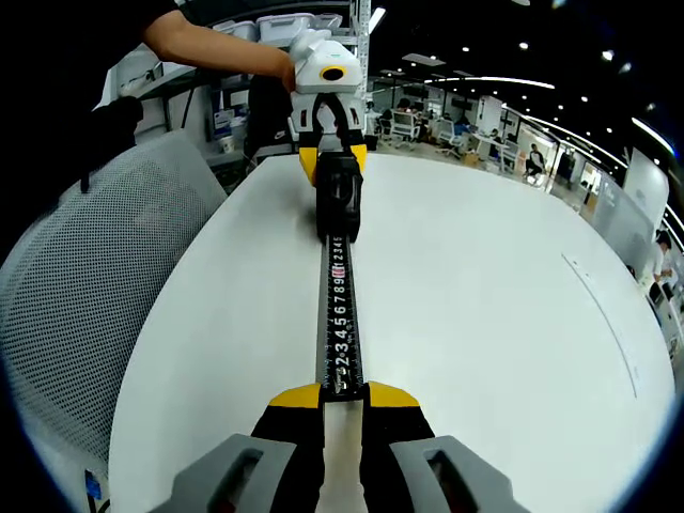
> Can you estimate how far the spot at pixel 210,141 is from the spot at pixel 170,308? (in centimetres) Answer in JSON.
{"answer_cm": 281.9}
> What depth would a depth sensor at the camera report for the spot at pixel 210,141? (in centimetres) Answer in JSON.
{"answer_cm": 199.5}
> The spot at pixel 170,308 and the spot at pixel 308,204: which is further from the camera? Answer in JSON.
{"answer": "spot at pixel 308,204"}
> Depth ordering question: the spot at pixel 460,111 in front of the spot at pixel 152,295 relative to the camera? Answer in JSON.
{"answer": false}
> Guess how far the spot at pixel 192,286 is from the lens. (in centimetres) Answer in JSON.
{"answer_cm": 18.0}
